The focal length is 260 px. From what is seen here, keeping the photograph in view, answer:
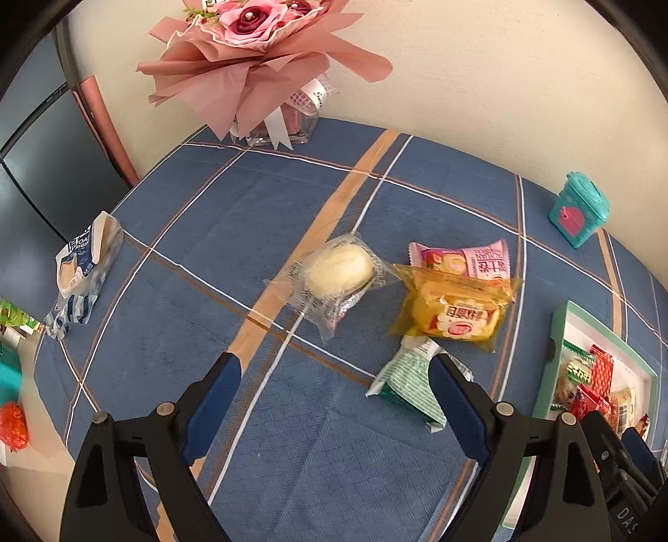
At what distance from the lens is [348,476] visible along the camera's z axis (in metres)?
0.161

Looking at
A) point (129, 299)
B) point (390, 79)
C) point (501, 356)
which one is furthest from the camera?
point (390, 79)

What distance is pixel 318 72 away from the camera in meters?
0.191

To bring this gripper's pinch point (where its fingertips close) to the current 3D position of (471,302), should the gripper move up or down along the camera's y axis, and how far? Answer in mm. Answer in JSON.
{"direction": "up", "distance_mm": 23}

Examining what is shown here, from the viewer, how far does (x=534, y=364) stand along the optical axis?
18.8cm

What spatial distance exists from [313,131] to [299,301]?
327 mm

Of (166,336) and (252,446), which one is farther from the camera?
(166,336)

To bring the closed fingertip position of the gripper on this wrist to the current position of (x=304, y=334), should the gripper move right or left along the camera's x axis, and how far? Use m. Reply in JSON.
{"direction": "left", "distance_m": 0.024}

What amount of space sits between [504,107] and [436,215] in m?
0.263

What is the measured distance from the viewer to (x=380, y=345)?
0.695 feet

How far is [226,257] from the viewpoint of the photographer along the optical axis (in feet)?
0.860

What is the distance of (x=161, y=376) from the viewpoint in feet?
0.661

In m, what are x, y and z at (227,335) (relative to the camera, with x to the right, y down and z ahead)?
(-0.098, 0.045, 0.221)

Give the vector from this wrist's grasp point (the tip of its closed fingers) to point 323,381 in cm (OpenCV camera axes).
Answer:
(-0.7, 4.3, 6.9)

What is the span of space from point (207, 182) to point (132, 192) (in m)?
0.191

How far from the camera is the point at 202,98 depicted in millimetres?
200

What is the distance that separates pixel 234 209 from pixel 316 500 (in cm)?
32.4

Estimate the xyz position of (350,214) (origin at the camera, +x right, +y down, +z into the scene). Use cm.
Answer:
(2.0, -8.1, 27.9)

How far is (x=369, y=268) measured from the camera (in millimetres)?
198

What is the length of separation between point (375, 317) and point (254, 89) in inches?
11.80

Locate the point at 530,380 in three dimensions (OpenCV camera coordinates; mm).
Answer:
(192, 92, 181)

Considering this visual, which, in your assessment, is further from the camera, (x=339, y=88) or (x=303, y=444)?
(x=339, y=88)

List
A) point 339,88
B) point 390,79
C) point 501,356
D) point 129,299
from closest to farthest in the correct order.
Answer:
point 501,356, point 129,299, point 390,79, point 339,88

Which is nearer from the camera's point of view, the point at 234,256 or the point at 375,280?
the point at 375,280

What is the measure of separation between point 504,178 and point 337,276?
0.334 metres

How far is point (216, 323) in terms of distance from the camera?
0.227 m

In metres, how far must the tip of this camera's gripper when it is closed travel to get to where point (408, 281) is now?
0.081
